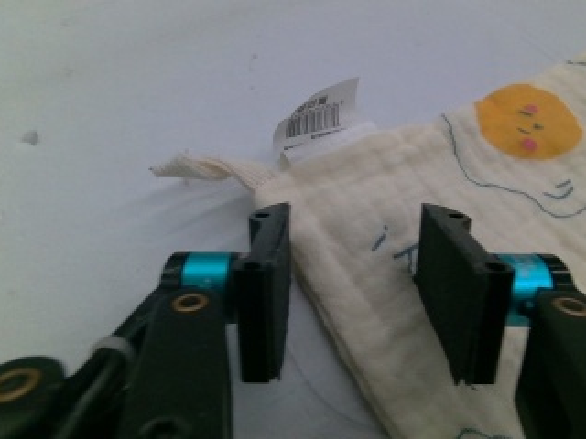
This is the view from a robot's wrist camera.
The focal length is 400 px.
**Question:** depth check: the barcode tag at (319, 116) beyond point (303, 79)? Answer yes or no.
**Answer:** no

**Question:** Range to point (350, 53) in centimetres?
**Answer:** 16.0 cm

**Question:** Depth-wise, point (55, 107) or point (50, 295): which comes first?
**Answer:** point (50, 295)

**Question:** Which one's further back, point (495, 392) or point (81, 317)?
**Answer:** point (81, 317)

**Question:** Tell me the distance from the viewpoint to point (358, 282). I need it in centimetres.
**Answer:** 9.4 cm

